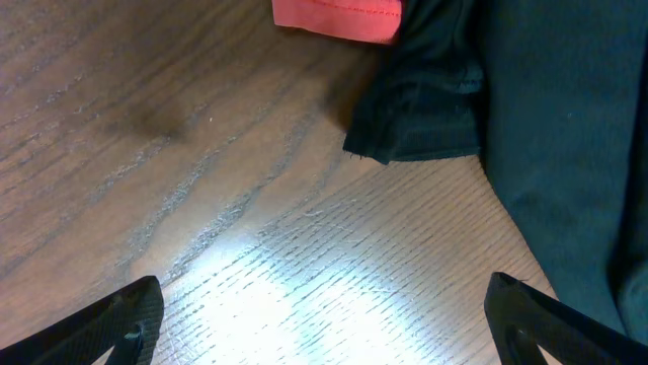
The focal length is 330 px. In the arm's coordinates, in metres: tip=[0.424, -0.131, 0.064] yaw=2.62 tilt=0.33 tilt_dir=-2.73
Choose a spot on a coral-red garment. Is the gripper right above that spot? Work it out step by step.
Coral-red garment: at (362, 20)
Where the gripper would land: (292, 224)
Gap right in the image ≈ 0.030 m
Gap up in the image ≈ 0.094 m
Image right, in the arm's axes = (cos(yaw), sin(yaw)) = (cos(2.62), sin(2.62)) = (-0.867, 0.498)
Image up, in the arm's axes = (-sin(yaw), cos(yaw)) = (-0.498, -0.867)
Move = gap right × image right + gap up × image up = 0.030 × (-0.867, 0.498) + 0.094 × (-0.498, -0.867) = (-0.073, -0.067) m
Target = tip + move = (0.424, -0.131) + (-0.073, -0.067) = (0.351, -0.198) m
Length of the move = √((-0.073)² + (-0.067)²) = 0.099 m
Lined up (within 0.02 m)? 0.099 ≥ 0.02, so no
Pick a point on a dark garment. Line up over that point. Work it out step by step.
Dark garment: at (561, 47)
Where the gripper would land: (292, 224)
Gap right in the image ≈ 0.116 m
Gap up in the image ≈ 0.085 m
Image right, in the arm's axes = (cos(yaw), sin(yaw)) = (cos(2.62), sin(2.62)) = (-0.867, 0.498)
Image up, in the arm's axes = (-sin(yaw), cos(yaw)) = (-0.498, -0.867)
Move = gap right × image right + gap up × image up = 0.116 × (-0.867, 0.498) + 0.085 × (-0.498, -0.867) = (-0.143, -0.016) m
Target = tip + move = (0.424, -0.131) + (-0.143, -0.016) = (0.281, -0.147) m
Length of the move = √((-0.143)² + (-0.016)²) = 0.144 m
Lined up to begin with (within 0.02 m)? 0.144 ≥ 0.02, so no
